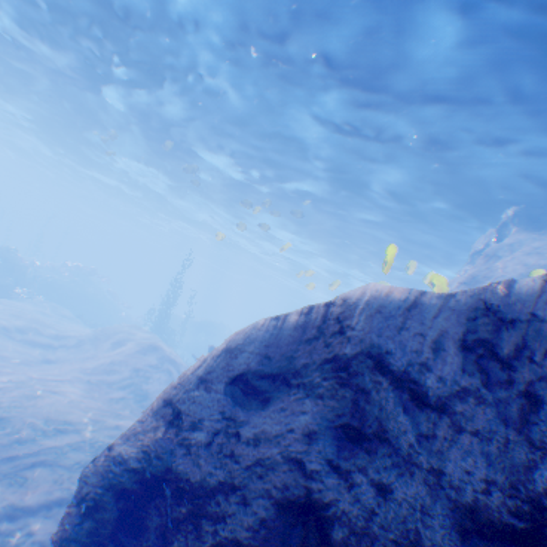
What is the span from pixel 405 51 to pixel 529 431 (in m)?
9.89

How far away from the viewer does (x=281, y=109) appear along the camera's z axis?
16267 mm

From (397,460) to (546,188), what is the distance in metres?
13.7

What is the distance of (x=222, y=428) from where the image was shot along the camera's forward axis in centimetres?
516

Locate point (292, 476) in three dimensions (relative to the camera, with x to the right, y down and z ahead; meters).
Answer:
(0.13, 1.81, 4.40)

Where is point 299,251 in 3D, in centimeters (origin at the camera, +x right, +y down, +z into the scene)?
(192, -189, 4035)

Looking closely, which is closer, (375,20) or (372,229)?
(375,20)

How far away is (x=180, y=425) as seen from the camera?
5408 millimetres

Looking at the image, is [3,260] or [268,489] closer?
[268,489]

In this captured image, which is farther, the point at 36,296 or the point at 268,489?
the point at 36,296

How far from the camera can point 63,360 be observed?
65.9 ft

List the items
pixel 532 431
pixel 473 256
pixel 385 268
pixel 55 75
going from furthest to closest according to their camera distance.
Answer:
pixel 55 75 → pixel 473 256 → pixel 385 268 → pixel 532 431

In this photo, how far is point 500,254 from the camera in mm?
14780

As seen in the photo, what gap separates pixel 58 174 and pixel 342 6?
5123cm

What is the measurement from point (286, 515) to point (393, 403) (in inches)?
53.1

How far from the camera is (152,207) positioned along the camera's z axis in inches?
1928

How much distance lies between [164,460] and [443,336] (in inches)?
128

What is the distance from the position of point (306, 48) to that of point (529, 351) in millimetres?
10689

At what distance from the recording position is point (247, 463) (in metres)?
4.71

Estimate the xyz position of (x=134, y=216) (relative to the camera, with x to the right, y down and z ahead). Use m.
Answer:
(-19.26, -7.92, 62.96)

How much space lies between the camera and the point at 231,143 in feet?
70.1

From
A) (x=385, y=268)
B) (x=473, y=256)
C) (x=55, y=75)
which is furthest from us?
(x=55, y=75)

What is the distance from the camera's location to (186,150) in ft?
82.1
